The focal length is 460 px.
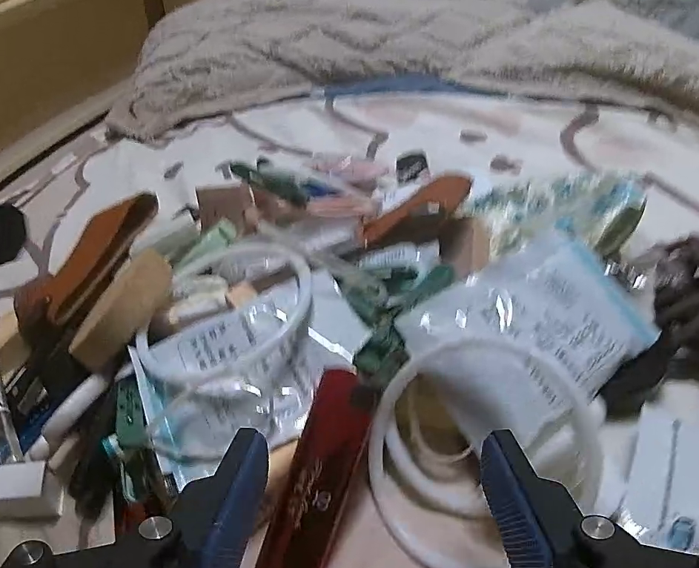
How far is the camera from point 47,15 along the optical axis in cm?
70.8

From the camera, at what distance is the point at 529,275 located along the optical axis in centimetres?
17.4

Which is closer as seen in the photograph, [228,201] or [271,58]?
[228,201]

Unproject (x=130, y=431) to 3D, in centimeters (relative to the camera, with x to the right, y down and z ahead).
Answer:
(-8.7, 5.6, 15.9)

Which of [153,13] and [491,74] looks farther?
[153,13]

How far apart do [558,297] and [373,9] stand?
0.593 meters

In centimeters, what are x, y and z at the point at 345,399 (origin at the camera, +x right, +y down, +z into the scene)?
(-0.2, 4.0, 15.4)

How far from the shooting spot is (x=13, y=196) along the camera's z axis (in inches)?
16.93

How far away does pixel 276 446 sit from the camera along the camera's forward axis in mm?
155

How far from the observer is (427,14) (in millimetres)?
586

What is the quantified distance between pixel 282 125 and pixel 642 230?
378mm

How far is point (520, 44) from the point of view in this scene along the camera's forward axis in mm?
476

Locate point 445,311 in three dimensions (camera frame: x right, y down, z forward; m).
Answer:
(0.035, 0.010, 0.165)

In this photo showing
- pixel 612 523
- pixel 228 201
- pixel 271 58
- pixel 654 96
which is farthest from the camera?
pixel 271 58

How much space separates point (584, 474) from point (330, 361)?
0.100 metres

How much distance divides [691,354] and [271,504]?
197 millimetres

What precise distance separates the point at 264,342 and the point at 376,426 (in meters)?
0.054

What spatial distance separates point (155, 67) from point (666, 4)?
821 millimetres

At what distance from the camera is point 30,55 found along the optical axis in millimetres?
708

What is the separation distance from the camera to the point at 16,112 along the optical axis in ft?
2.366

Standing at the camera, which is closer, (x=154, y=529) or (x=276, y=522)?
(x=154, y=529)

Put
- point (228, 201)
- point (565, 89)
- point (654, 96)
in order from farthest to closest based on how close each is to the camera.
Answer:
point (565, 89) > point (654, 96) > point (228, 201)

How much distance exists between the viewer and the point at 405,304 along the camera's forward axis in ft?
0.549
